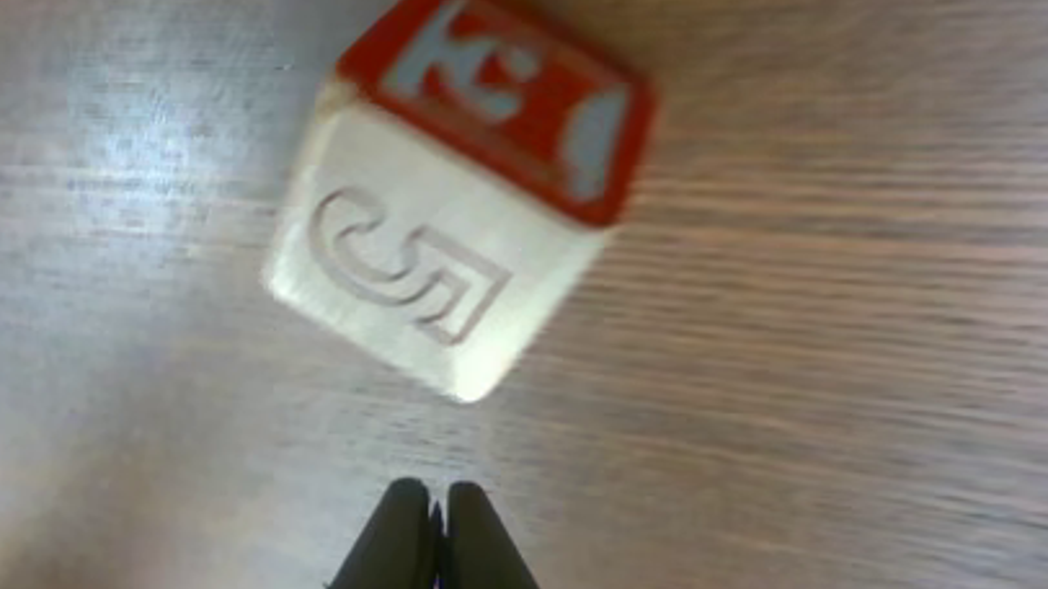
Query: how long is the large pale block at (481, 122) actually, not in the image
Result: 4.1 centimeters.
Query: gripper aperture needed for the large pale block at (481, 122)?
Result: 2.9 centimeters.
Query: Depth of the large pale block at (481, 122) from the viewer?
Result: 7.9 centimeters.
